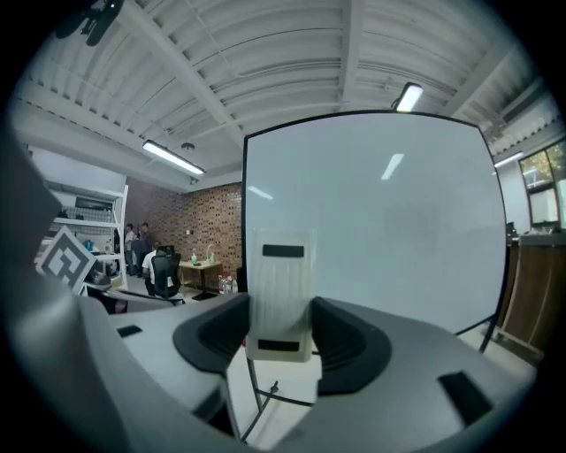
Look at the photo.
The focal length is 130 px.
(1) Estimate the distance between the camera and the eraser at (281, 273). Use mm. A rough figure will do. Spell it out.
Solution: ninety-six millimetres
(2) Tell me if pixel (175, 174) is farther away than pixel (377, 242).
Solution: yes
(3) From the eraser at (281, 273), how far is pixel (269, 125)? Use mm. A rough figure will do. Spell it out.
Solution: two thousand three hundred fifty-five millimetres
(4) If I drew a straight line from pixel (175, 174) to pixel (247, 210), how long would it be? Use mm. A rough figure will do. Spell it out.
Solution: three thousand four hundred sixty-eight millimetres
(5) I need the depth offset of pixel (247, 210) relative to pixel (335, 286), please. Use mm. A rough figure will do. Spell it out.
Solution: one hundred twenty millimetres
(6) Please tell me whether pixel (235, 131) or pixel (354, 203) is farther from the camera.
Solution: pixel (235, 131)
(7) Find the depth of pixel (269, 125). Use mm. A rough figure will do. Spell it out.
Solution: one thousand eight hundred eighteen millimetres
